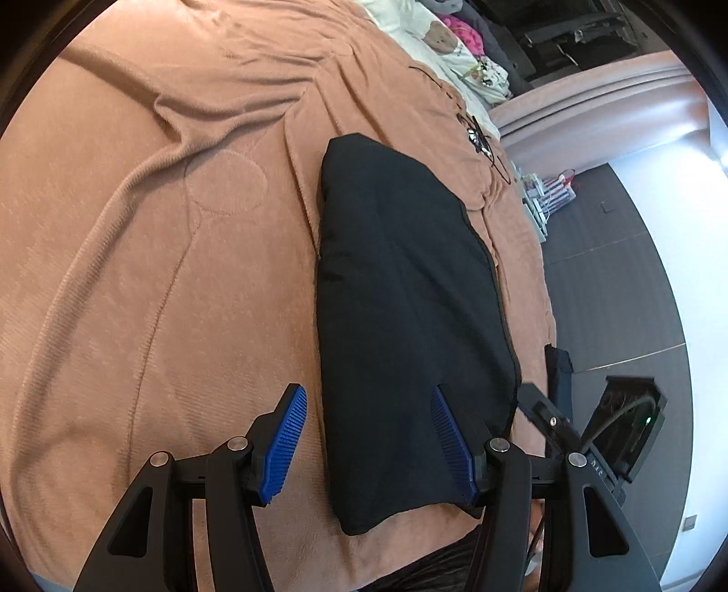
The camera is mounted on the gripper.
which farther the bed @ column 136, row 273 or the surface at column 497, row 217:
the surface at column 497, row 217
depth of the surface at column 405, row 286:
176 mm
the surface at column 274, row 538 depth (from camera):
100 mm
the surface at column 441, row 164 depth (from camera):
367 mm
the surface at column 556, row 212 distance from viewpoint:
1432 mm
